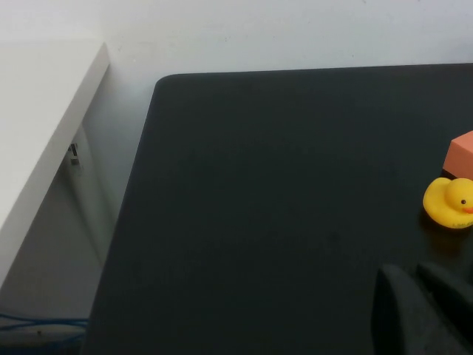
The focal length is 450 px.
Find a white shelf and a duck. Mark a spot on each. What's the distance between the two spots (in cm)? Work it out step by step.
White shelf: at (38, 126), depth ~ 53.1 cm
Duck: at (448, 201), depth ~ 42.4 cm
Gap in the image plane ~ 44.0 cm
Depth gap = 53.1 - 42.4 = 10.7 cm
Straight-line distance = sqrt(gap in the image plane**2 + depth gap**2) = sqrt(44.0**2 + 10.7**2) = 45.3 cm
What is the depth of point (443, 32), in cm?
67.8
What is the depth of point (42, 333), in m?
1.249
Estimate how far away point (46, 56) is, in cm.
67.7
